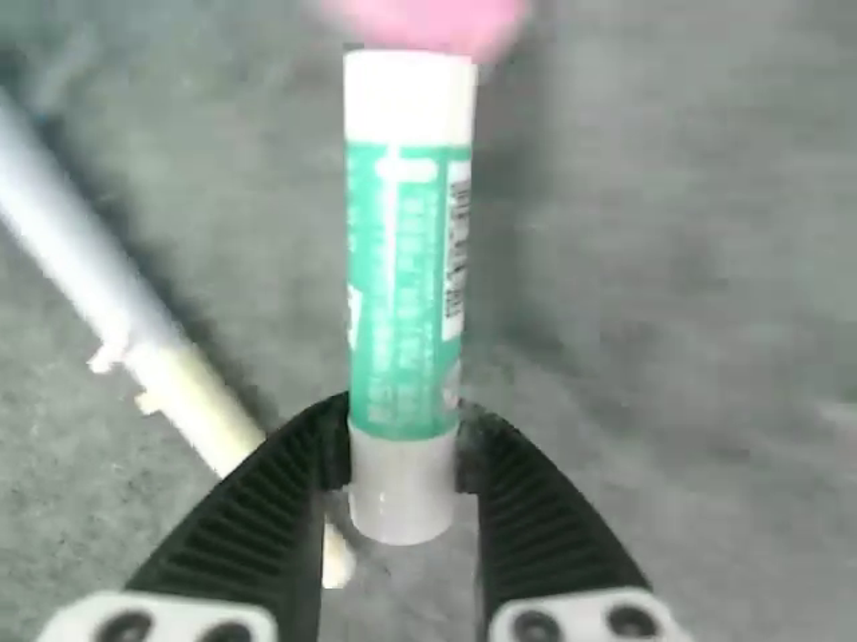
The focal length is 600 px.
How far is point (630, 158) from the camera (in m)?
0.125
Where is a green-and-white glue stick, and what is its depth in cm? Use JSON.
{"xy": [409, 99], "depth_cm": 9.2}
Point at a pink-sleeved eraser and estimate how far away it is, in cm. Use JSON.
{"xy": [462, 27], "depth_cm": 11.5}
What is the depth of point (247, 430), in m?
0.143
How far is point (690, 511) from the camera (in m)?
0.155
